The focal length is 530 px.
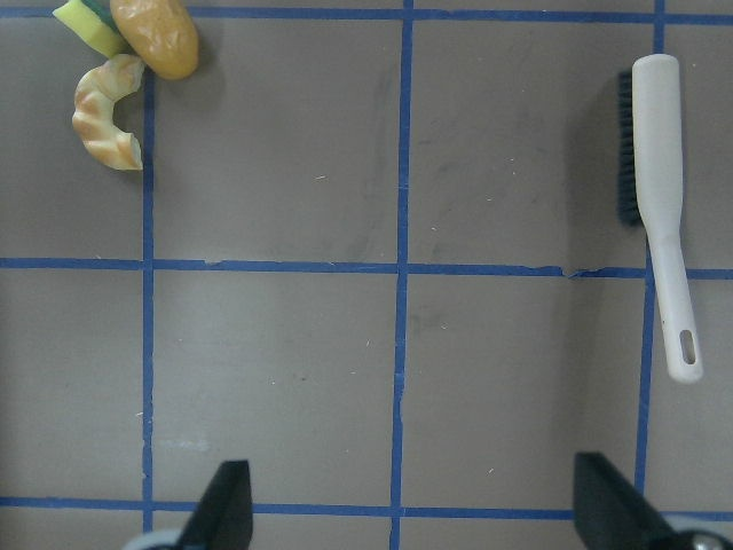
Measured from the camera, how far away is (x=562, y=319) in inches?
20.02

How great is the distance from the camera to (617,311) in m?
0.507

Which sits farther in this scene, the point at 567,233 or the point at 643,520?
the point at 567,233

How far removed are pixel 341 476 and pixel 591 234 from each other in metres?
0.334

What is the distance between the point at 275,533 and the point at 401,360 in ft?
0.699

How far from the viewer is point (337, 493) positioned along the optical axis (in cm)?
52.1

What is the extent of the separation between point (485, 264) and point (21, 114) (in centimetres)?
46.6

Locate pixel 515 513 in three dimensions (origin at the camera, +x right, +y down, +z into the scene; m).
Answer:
(0.145, 0.232, 0.520)

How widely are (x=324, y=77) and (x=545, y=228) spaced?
0.252 metres

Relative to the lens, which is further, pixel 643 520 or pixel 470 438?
pixel 470 438

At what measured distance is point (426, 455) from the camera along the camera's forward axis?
0.518 meters

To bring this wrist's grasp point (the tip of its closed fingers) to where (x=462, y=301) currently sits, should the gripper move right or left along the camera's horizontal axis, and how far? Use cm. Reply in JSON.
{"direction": "right", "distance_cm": 7.8}

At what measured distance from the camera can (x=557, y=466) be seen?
20.35 inches

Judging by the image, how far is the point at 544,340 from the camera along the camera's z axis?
0.510 m

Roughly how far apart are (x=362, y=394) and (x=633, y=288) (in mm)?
278

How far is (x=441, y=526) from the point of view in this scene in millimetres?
522

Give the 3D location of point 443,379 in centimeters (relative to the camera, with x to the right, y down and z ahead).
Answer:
(7.3, 9.9, 51.3)

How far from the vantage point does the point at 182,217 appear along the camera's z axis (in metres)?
0.507

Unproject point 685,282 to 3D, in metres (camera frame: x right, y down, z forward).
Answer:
(0.262, 0.005, 0.438)

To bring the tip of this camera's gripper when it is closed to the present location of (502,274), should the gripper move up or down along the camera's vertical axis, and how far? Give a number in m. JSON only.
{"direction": "up", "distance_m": 0.060}

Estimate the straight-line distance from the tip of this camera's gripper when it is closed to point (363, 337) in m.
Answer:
0.351

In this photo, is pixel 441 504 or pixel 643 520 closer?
pixel 643 520

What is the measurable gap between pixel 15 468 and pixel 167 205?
0.302 metres

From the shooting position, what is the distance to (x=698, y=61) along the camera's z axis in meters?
0.492

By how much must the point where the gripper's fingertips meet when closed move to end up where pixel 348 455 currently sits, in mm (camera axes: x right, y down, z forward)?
(-31, 116, 358)
